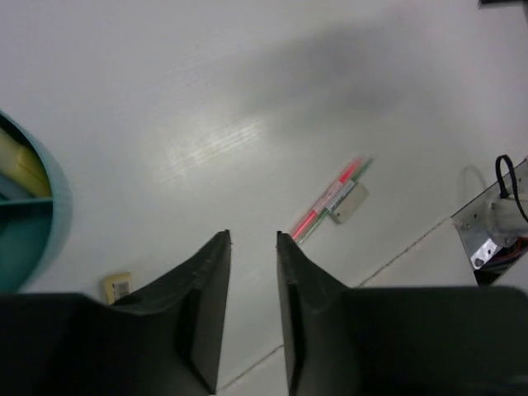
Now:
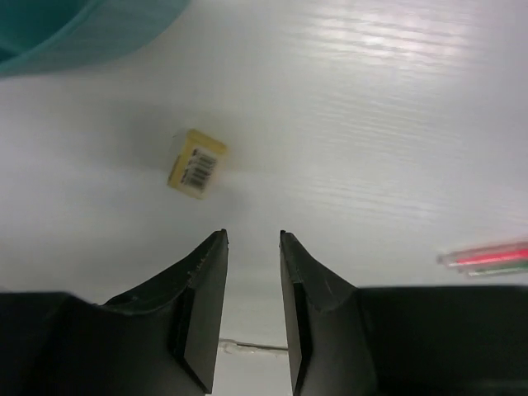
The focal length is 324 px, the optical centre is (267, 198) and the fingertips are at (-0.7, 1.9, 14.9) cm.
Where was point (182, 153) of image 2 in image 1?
[107, 290]
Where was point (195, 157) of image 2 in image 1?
[115, 288]
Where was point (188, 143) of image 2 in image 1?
[107, 283]
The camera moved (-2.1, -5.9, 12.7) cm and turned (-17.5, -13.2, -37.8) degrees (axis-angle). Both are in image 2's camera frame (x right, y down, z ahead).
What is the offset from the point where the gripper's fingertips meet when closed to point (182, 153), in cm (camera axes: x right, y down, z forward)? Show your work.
In image 1: (107, 290)
Lens distortion: small
With the camera's turn undone = (107, 290) rotated by (17.5, 13.2, 37.8) degrees = (197, 107)
Shift in y = 107 - 153 = -46 px
Pixels from centre = 107 - 198 = -91 px
Depth = (focal length * move down - pixels from centre * move ahead) / shift = (324 * (-5.9) - (-91) * 12.7) / (-46) = (-1911.6 - (-1155.7)) / (-46) = -755.9 / (-46) = 16.4 cm
Right of the camera = (x - centre x) * depth / focal length = (182 - 267) * 16.4 / 324 = -4.3 cm
Down from the camera = (y - centre y) * depth / focal length = (153 - 198) * 16.4 / 324 = -2.3 cm
Offset = (right, down, depth) - fingertips = (-4.3, -2.3, 16.4) - (-0.7, 1.9, 14.9) = (-3.6, -4.2, 1.5) cm
Between the fingers? no
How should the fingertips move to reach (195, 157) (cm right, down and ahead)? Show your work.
In image 1: (115, 288)
Lens distortion: small
With the camera's turn undone = (115, 288) rotated by (17.5, 13.2, 37.8) degrees = (203, 110)
Shift in y = 110 - 157 = -47 px
Pixels from centre = 110 - 198 = -88 px
Depth = (focal length * move down - pixels from centre * move ahead) / shift = (324 * (-5.9) - (-88) * 12.7) / (-47) = (-1911.6 - (-1117.6)) / (-47) = -794 / (-47) = 16.9 cm
Right of the camera = (x - centre x) * depth / focal length = (195 - 267) * 16.9 / 324 = -3.8 cm
Down from the camera = (y - centre y) * depth / focal length = (157 - 198) * 16.9 / 324 = -2.1 cm
Offset = (right, down, depth) - fingertips = (-3.8, -2.1, 16.9) - (-0.7, 1.9, 14.9) = (-3.1, -4.0, 2.0) cm
Between the fingers? no
